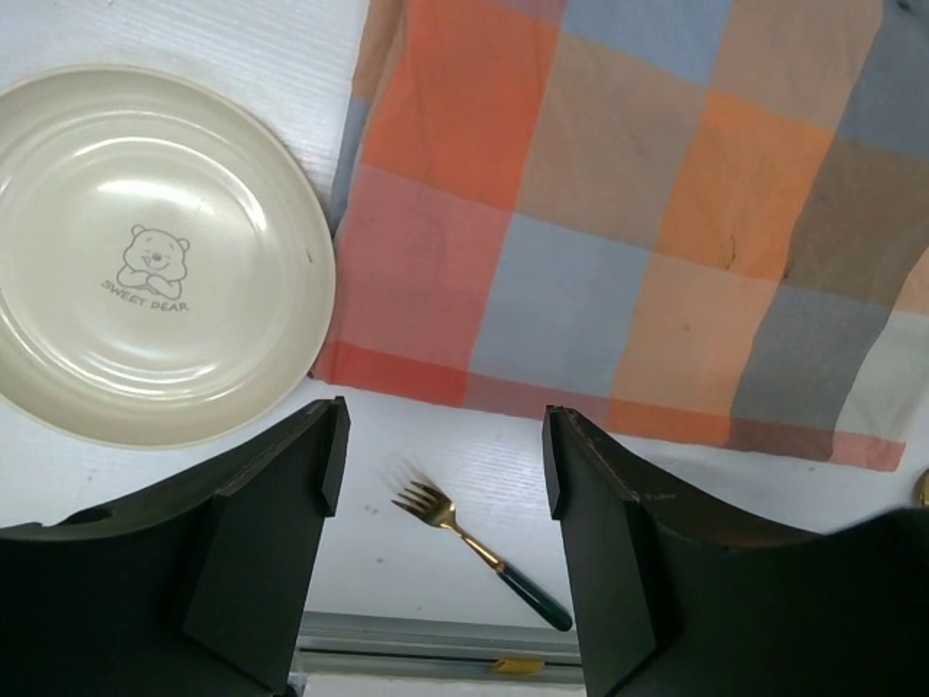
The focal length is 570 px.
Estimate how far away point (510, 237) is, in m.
0.352
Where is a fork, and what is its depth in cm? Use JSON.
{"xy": [472, 545], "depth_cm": 40.8}
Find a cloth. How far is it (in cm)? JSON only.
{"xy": [624, 218], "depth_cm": 36.4}
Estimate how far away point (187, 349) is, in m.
0.332
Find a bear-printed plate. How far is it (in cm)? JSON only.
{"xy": [153, 254], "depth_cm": 31.5}
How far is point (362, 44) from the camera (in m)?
0.307
